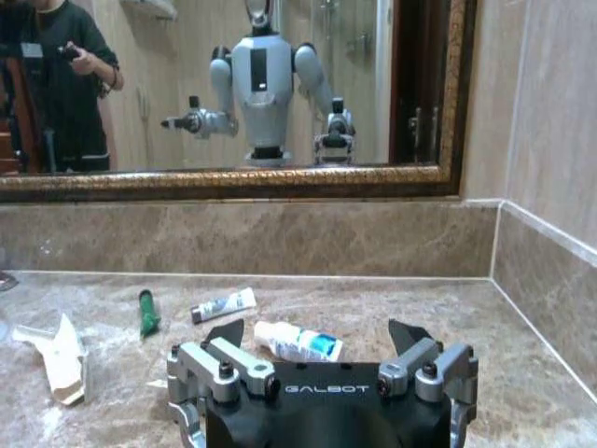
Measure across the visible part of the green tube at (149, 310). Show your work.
Actual size ≈ 8.0 cm
Edges: (149, 290), (150, 333)
Size in the image = √((150 - 149)² + (333 - 290)²) = 43 px
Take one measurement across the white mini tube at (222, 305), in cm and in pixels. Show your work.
Actual size ≈ 11.6 cm
Edges: (191, 315), (254, 296)
Size in the image = √((254 - 191)² + (315 - 296)²) = 66 px
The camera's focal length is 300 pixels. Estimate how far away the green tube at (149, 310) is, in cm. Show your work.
Depth = focal length · actual size / size in the image = 300 · 8.0 / 43 = 55.8 cm
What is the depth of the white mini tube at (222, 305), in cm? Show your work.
Depth = focal length · actual size / size in the image = 300 · 11.6 / 66 = 52.7 cm
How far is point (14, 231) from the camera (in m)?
0.722
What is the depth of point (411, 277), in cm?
64.0
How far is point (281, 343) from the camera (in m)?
0.440
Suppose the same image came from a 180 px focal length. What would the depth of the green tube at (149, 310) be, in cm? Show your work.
Depth = focal length · actual size / size in the image = 180 · 8.0 / 43 = 33.5 cm
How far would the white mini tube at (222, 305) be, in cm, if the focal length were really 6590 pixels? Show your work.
Depth = focal length · actual size / size in the image = 6590 · 11.6 / 66 = 1158.2 cm
